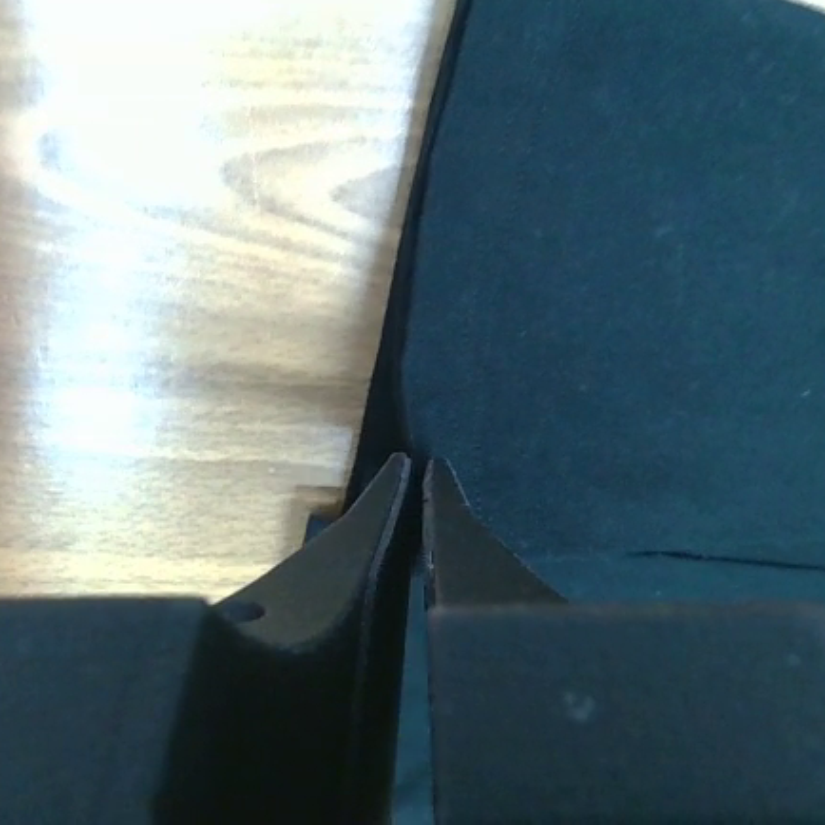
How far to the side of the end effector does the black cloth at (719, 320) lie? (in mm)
right: 74 mm
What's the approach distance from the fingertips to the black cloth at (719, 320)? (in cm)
4.7 cm
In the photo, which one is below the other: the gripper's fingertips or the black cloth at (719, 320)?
the gripper's fingertips
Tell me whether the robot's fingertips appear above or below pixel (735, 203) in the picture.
below
